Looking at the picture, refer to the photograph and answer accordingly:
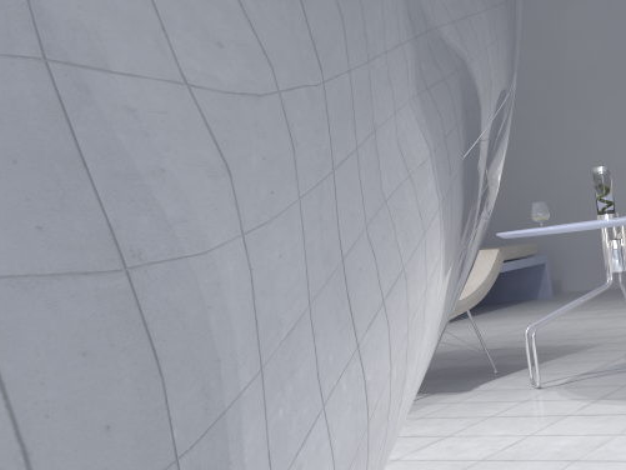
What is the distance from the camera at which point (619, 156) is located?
301 inches

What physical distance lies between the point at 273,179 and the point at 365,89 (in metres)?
0.04

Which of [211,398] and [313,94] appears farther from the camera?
[211,398]

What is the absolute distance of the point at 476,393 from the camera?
12.3 ft

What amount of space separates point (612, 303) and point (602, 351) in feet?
7.34

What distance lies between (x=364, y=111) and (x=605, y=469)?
2.28 m

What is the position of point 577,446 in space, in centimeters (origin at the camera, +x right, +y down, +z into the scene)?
(65, 52, 268)

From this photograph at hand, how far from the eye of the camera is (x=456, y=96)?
1.16 feet

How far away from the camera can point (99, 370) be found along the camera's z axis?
0.25 m

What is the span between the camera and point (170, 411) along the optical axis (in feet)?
0.93

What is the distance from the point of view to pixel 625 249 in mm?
3677

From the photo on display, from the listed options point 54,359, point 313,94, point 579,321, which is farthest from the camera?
point 579,321

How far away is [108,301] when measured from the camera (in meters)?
0.25

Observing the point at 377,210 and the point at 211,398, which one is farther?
the point at 377,210

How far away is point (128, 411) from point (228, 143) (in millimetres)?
69

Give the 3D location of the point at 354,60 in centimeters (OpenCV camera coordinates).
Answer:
(1, -4, 28)

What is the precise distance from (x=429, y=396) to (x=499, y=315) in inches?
117

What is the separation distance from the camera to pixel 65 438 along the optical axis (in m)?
0.26

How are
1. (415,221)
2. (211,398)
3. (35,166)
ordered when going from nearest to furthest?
(35,166)
(211,398)
(415,221)

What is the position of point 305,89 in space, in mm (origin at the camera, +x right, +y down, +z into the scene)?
(-2, -35, 271)

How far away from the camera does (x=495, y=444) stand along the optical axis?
2.86 m

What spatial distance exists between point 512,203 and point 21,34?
8116mm

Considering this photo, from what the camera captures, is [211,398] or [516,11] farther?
[516,11]
